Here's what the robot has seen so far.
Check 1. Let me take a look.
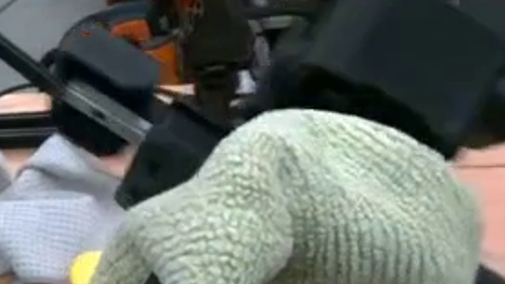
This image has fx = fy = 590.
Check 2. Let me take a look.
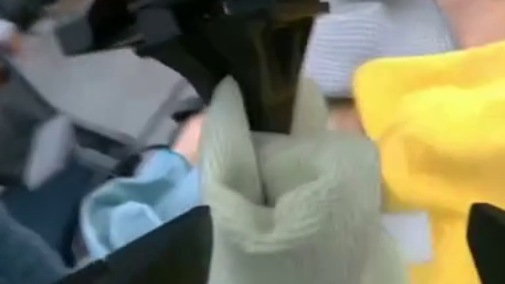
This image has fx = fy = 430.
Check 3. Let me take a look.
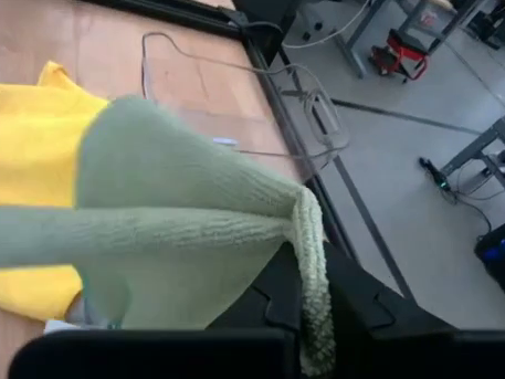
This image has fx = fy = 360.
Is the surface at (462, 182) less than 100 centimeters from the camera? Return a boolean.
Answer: false
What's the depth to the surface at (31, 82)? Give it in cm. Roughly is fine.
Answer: approximately 44 centimeters
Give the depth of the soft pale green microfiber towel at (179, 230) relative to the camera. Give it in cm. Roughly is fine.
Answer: approximately 12 centimeters
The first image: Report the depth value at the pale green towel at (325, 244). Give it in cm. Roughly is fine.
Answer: approximately 11 centimeters
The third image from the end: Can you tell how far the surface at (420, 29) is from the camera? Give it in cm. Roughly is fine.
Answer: approximately 18 centimeters
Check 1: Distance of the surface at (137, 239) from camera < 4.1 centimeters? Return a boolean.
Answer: false
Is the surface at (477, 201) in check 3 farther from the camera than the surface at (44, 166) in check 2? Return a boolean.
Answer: true
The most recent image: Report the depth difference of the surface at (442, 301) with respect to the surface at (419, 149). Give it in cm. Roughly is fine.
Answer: approximately -90 centimeters
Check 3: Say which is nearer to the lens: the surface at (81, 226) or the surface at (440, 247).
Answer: the surface at (81, 226)
